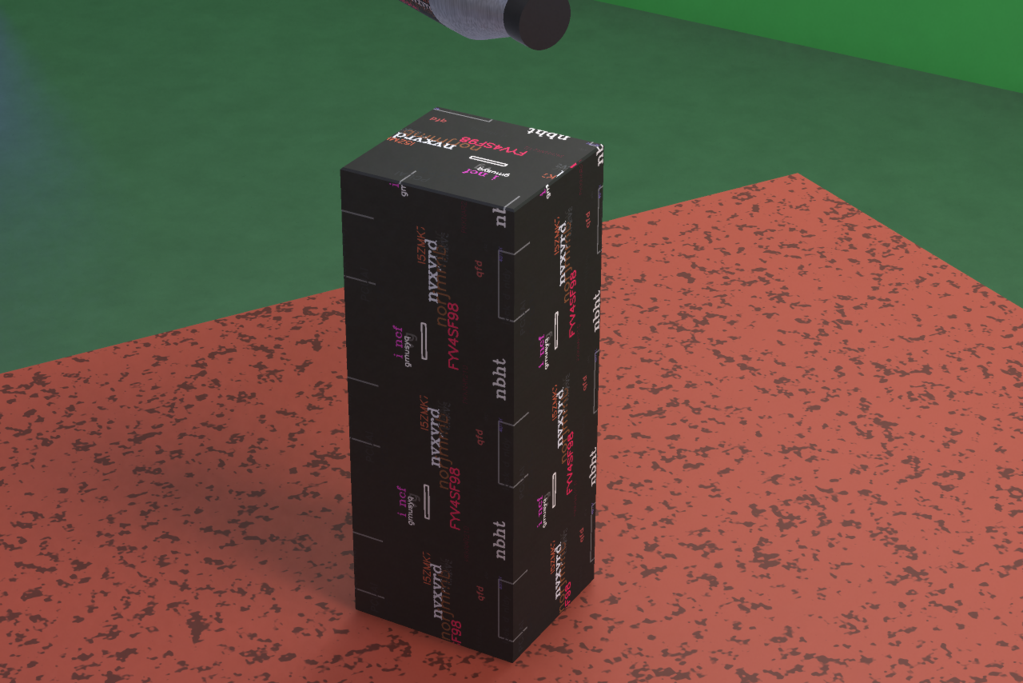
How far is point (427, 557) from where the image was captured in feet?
3.02

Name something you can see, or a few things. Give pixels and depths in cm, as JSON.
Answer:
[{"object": "box", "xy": [473, 376], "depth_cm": 87.1}]

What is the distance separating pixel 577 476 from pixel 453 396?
0.260 ft

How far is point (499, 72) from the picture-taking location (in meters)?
3.48

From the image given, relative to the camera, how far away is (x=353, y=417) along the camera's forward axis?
35.86 inches

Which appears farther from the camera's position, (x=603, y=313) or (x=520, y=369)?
(x=603, y=313)

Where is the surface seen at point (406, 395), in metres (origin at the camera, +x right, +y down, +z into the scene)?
(-0.040, 0.021, 0.892)

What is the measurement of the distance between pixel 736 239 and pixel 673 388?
0.17 metres

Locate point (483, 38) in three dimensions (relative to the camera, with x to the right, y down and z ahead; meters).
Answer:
(-0.014, -0.147, 1.144)

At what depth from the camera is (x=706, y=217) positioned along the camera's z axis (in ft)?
4.22

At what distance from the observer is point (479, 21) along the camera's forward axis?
1.12 meters

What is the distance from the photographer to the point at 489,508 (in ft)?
2.94

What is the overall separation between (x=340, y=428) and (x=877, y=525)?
0.821ft

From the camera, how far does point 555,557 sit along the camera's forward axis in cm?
93.4

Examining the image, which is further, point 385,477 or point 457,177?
point 385,477

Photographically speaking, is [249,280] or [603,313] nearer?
[603,313]

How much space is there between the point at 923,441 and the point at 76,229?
6.796 feet

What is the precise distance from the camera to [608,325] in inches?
46.22
